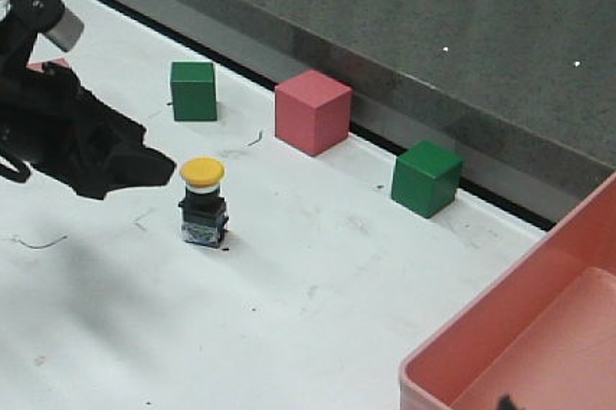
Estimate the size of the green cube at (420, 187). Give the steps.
Actual size ~ 6.5 cm
Endpoints: (411, 209), (439, 147)
Size in pixels = sqrt((439 - 411)**2 + (209 - 147)**2) = 68 px
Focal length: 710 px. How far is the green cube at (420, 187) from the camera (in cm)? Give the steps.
Distance = focal length * actual size / size in pixels = 710 * 6.5 / 68 = 67.9 cm
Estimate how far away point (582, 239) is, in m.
0.584
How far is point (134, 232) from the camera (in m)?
0.660
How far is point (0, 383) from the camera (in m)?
0.526
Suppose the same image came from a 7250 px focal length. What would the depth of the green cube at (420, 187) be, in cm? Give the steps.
Distance = focal length * actual size / size in pixels = 7250 * 6.5 / 68 = 693.0 cm
